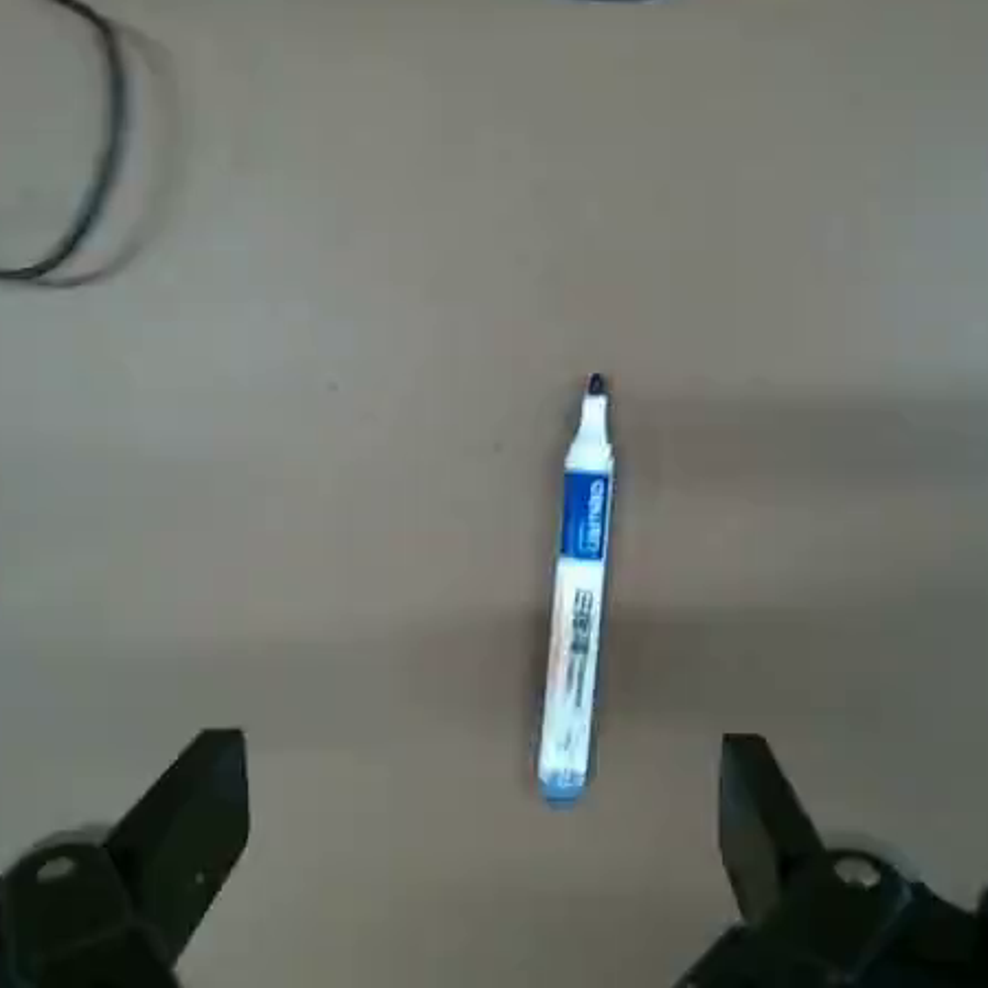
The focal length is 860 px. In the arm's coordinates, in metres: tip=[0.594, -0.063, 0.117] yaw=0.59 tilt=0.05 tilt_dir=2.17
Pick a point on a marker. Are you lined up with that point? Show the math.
Marker: pixel (574, 596)
Going straight down, the gripper lands at: (514, 601)
Offset right in the image: about 0.019 m
Offset up in the image: about 0.004 m
Image right, in the arm's axes = (cos(yaw), sin(yaw)) = (cos(0.59), sin(0.59)) = (0.831, 0.556)
Image up, in the arm's axes = (-sin(yaw), cos(yaw)) = (-0.556, 0.831)
Move = offset right * image right + offset up * image up = 0.019 * (0.831, 0.556) + 0.004 * (-0.556, 0.831) = (0.014, 0.014) m
Target = tip + move = (0.594, -0.063) + (0.014, 0.014) = (0.608, -0.049) m
Distance to move = sqrt(0.014^2 + 0.014^2) = 0.01980 m
Lined up (within 0.02 m)? 0.01980 < 0.02, so yes
